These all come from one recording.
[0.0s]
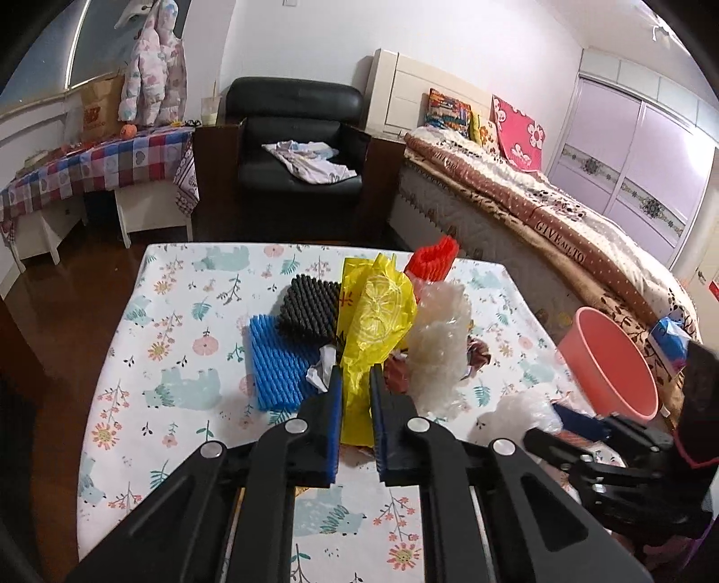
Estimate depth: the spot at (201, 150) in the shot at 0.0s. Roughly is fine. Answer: 806mm
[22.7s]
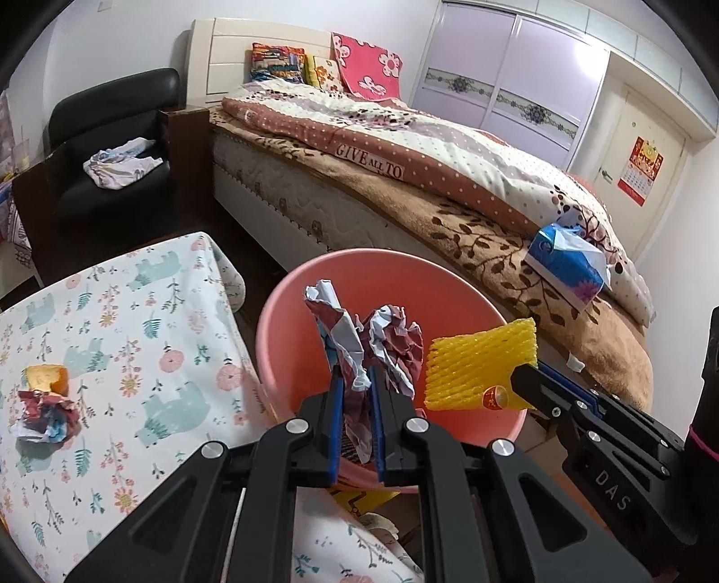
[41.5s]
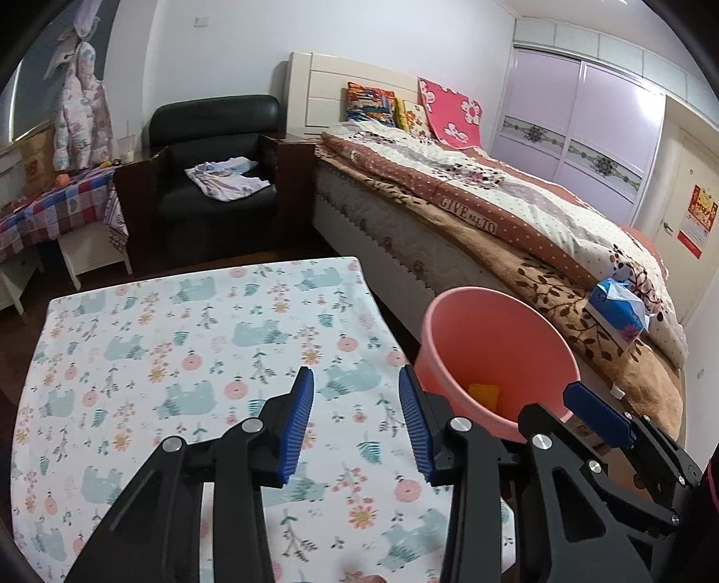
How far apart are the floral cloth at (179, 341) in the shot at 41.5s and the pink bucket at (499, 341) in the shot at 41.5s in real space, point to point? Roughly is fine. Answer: 431mm
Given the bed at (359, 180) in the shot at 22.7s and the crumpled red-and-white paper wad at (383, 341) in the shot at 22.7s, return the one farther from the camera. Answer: The bed
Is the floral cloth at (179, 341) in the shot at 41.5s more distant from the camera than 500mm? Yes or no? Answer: No
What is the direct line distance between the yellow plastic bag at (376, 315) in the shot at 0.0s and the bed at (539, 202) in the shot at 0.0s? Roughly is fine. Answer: 894mm
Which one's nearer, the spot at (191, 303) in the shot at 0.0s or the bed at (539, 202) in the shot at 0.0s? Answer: The spot at (191, 303) in the shot at 0.0s
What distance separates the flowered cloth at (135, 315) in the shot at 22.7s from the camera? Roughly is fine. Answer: 196mm
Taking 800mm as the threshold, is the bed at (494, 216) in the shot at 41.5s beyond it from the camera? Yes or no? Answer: No
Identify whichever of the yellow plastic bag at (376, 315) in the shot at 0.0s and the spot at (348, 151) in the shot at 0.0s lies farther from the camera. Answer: The spot at (348, 151) in the shot at 0.0s
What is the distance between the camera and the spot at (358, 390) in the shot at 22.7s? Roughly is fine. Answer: 107mm
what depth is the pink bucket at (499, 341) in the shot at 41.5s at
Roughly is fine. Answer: 382mm
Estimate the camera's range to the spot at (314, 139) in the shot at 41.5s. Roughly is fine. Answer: 1368mm
